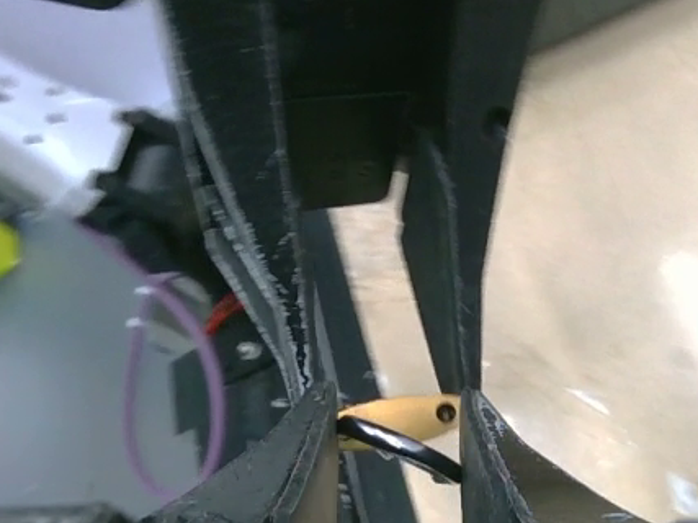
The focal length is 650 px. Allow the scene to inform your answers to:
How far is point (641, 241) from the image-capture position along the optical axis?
368 millimetres

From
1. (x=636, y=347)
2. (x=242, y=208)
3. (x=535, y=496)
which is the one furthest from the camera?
(x=636, y=347)

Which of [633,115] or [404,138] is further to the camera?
[633,115]

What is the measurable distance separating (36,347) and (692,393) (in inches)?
22.93

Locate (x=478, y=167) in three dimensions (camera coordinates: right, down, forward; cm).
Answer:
(3.1, -2.3, 15.6)

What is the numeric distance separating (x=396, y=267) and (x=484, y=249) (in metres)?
0.300

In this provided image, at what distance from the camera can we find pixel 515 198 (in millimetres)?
432

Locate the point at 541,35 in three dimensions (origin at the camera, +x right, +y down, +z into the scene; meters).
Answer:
(0.136, -0.159, 0.458)

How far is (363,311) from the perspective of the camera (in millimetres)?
458

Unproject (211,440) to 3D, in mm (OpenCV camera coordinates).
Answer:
(-98, 128, 459)

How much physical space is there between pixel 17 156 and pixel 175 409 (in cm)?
21.3

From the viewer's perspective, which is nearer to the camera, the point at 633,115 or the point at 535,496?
the point at 535,496

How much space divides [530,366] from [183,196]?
0.245m

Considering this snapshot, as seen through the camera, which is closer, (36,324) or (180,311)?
(180,311)

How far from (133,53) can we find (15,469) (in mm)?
423

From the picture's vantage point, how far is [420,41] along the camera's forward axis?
163 mm

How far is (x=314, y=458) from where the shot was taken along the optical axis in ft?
0.329

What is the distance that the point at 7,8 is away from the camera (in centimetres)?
65.0

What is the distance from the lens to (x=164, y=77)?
0.728 m

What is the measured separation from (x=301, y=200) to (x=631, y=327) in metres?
0.229

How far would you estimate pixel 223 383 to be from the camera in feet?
1.585

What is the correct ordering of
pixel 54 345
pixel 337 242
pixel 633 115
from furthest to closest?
pixel 54 345
pixel 337 242
pixel 633 115

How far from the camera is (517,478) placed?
0.286ft
